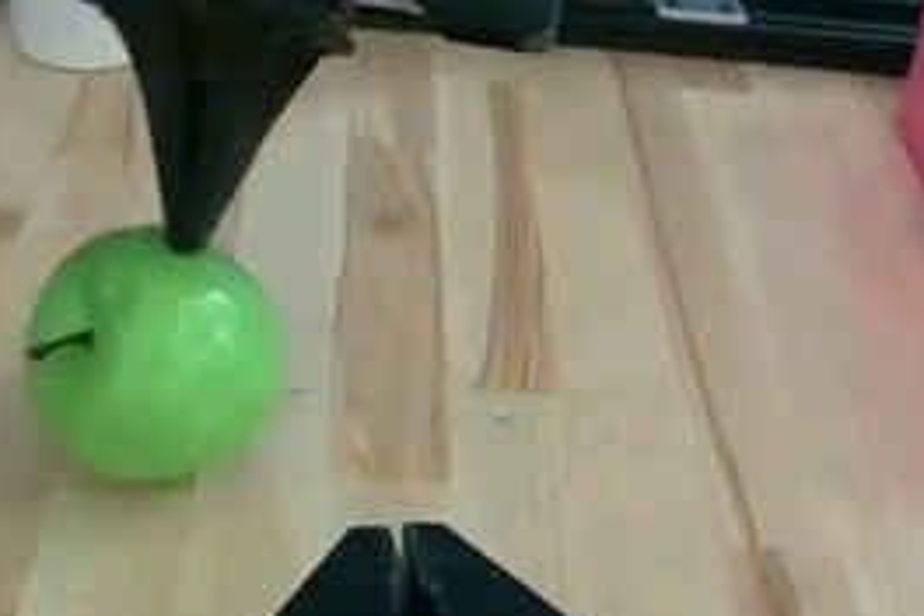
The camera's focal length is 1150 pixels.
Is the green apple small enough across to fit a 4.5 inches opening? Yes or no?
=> Yes
